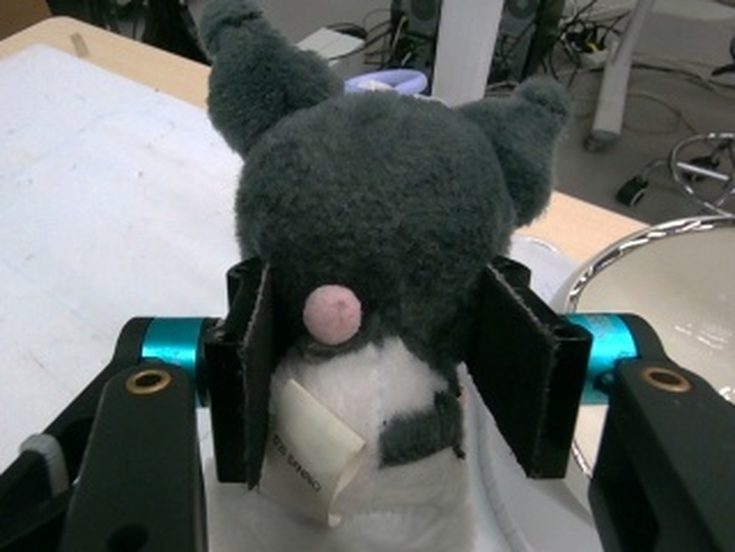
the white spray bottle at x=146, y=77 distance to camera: white spray bottle not found
dark grey plush toy position in the image: x=375, y=196
the spot at pixel x=683, y=297 depth from viewpoint: 9 inches
distance camera to the spot at pixel x=180, y=159: 15 inches
